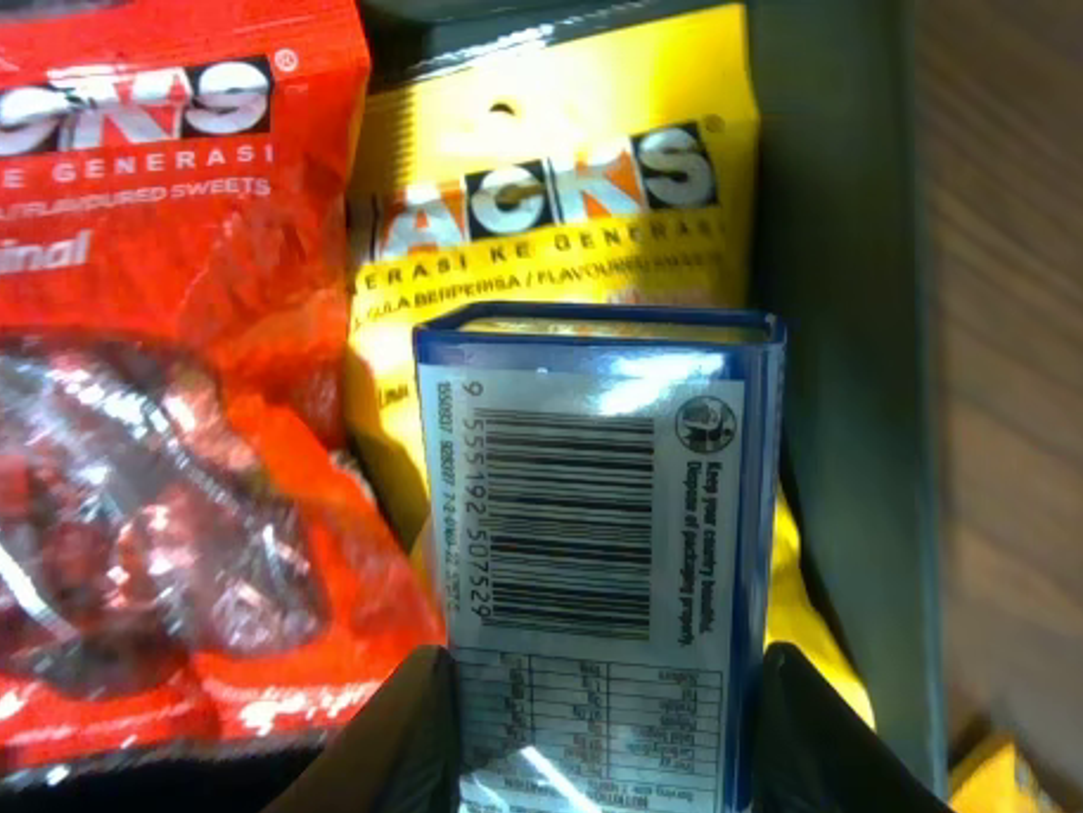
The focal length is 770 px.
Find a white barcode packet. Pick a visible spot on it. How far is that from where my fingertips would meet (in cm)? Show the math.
Where the fingertips would meet: at (602, 705), depth ≈ 9.5 cm
White barcode packet: at (598, 406), depth ≈ 7.4 cm
Forward = object depth - fingertip depth = 7.4 - 9.5 = -2.1 cm
Right of the fingertips ≈ 0.0 cm
Down from the fingertips ≈ -3.6 cm
Straight-line distance = √(forward² + right² + down²) = √((-2.1)² + 0.0² + (-3.6)²) = 4.2 cm
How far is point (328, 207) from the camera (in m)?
0.14
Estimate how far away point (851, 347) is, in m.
0.14
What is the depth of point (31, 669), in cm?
14.5
